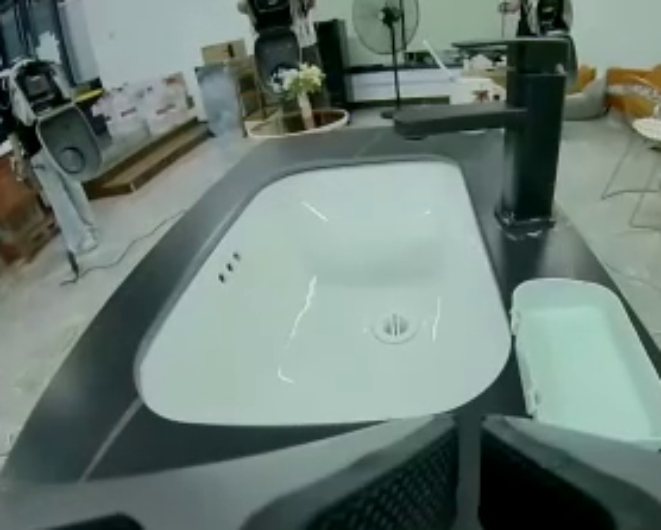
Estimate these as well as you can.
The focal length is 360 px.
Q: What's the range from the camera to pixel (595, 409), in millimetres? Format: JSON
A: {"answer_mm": 145}
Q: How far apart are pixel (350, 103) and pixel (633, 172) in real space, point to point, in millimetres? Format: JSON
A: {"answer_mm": 3073}
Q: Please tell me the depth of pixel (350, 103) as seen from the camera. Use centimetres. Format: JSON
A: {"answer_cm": 392}
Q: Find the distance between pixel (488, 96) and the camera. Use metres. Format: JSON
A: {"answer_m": 0.52}
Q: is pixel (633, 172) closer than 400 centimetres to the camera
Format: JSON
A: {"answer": true}
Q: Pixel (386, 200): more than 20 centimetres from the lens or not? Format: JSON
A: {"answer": true}
